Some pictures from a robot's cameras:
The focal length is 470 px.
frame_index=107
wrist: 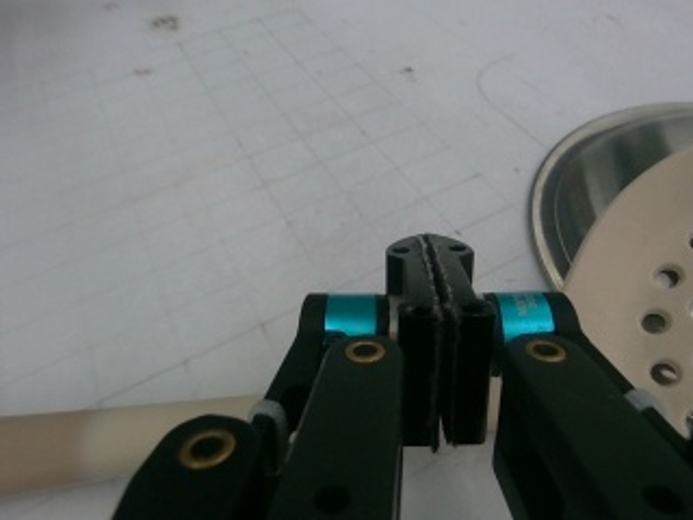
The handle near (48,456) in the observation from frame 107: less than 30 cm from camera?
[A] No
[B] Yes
[B] Yes
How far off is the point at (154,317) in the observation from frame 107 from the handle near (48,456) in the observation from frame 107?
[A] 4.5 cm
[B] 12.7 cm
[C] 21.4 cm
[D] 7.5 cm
[A] 4.5 cm
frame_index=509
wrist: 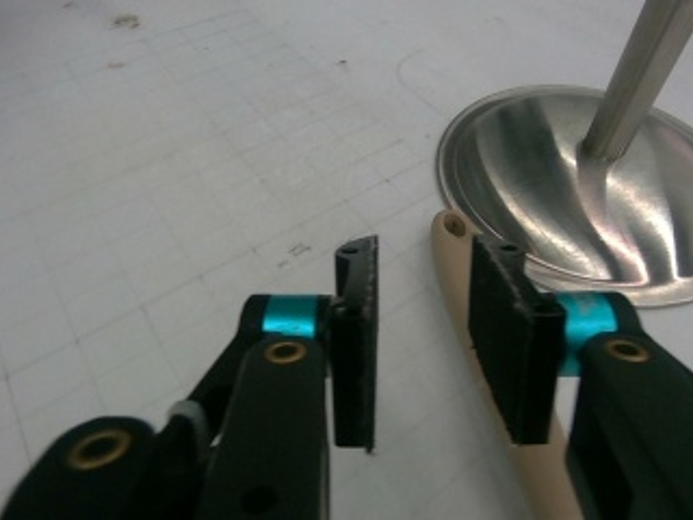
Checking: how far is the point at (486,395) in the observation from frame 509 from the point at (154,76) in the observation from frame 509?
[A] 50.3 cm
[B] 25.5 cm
[B] 25.5 cm
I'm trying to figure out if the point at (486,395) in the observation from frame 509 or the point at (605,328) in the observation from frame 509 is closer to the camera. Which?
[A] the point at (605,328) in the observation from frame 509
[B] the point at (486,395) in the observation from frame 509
[A] the point at (605,328) in the observation from frame 509
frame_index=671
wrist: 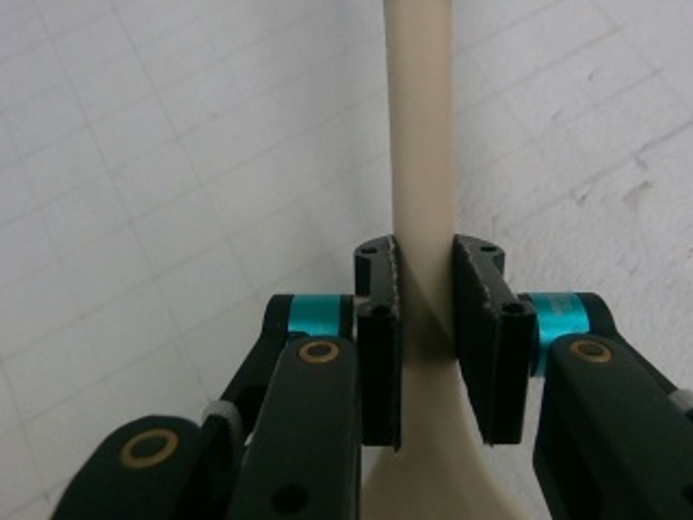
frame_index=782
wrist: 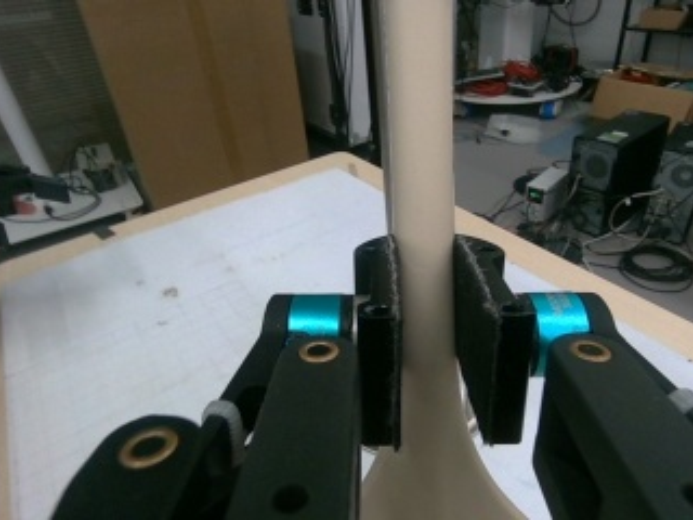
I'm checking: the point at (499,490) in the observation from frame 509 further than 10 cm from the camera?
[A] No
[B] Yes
[B] Yes
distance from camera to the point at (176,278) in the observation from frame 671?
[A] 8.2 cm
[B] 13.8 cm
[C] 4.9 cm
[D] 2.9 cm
[B] 13.8 cm
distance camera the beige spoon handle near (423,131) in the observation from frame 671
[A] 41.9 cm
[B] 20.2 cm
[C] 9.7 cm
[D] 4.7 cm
[C] 9.7 cm
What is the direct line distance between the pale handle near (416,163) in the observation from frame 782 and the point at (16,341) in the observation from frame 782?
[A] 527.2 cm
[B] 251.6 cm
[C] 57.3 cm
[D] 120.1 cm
[C] 57.3 cm
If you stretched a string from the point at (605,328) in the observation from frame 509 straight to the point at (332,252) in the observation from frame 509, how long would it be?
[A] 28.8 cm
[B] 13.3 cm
[B] 13.3 cm
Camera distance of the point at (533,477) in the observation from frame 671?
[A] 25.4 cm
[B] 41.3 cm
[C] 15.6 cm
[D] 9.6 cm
[D] 9.6 cm
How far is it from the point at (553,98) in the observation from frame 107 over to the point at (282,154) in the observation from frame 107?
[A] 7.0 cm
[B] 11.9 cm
[B] 11.9 cm
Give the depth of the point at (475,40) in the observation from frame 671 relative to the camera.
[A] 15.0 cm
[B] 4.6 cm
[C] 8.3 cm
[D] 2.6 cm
[A] 15.0 cm
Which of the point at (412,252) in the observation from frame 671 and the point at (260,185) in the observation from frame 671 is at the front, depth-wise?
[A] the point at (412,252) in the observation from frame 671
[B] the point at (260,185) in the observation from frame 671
[A] the point at (412,252) in the observation from frame 671
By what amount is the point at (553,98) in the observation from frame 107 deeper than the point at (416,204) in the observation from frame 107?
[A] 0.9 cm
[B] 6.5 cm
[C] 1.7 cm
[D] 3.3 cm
[D] 3.3 cm
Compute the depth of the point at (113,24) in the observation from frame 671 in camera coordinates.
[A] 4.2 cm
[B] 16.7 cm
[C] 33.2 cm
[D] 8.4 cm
[B] 16.7 cm
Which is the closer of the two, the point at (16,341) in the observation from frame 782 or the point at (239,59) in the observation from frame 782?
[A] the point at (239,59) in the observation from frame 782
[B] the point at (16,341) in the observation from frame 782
[B] the point at (16,341) in the observation from frame 782
